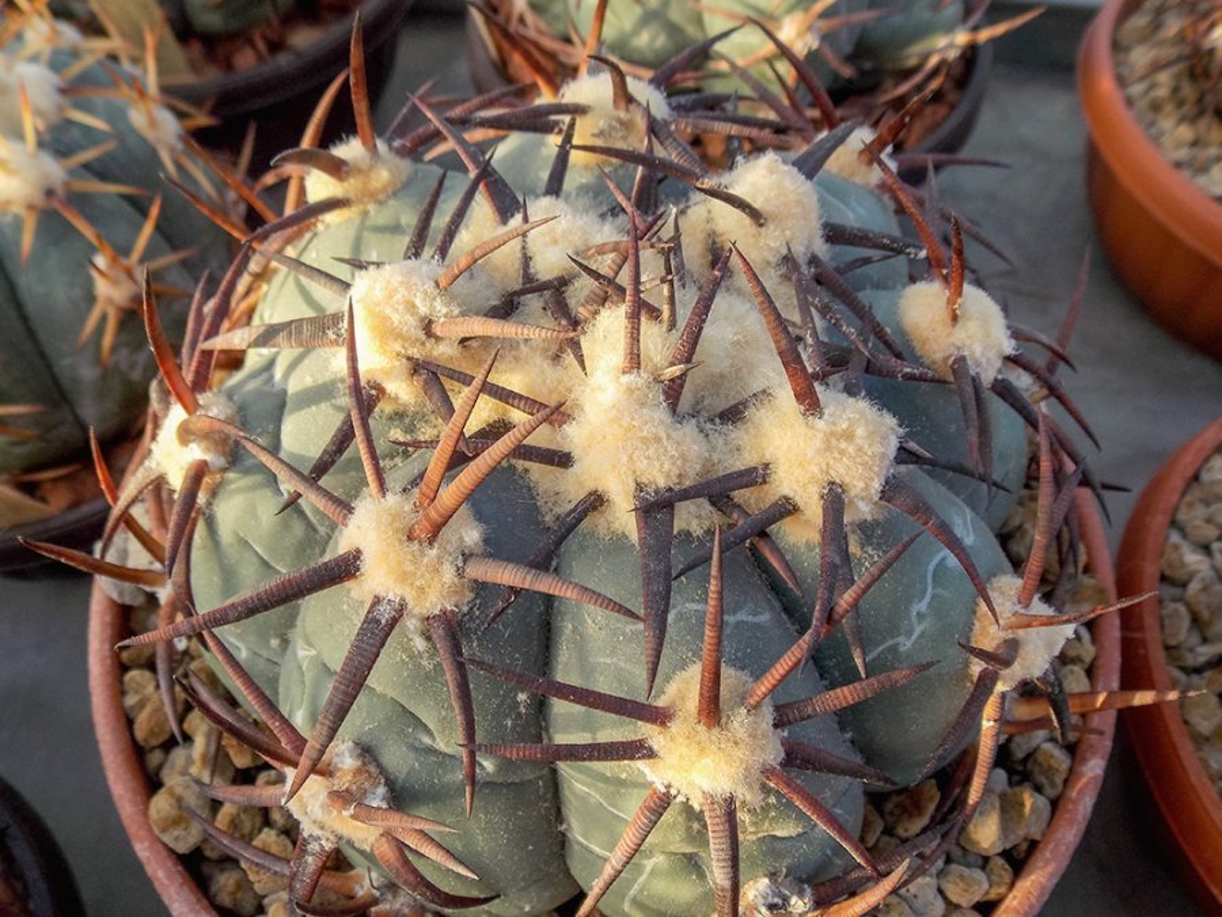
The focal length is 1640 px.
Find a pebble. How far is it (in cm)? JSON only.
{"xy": [177, 815], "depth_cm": 23.7}
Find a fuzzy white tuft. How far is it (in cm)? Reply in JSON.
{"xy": [625, 431], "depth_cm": 17.8}
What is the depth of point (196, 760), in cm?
24.1
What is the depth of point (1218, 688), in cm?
27.1
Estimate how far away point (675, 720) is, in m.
0.174
